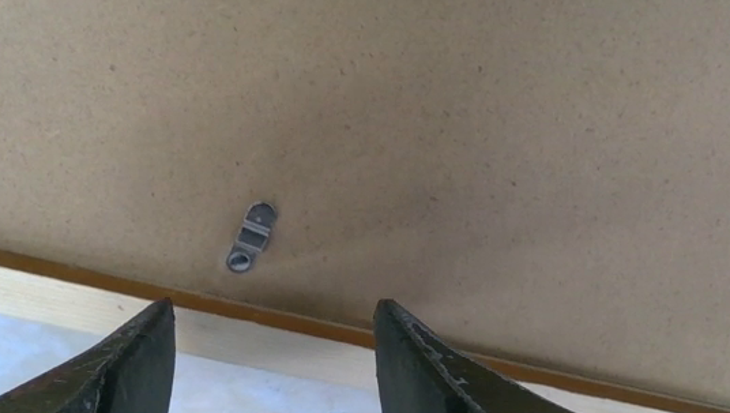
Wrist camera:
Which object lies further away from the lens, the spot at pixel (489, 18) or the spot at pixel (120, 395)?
The spot at pixel (489, 18)
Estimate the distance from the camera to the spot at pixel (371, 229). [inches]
6.4 in
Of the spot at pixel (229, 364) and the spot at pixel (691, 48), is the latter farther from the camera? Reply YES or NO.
NO
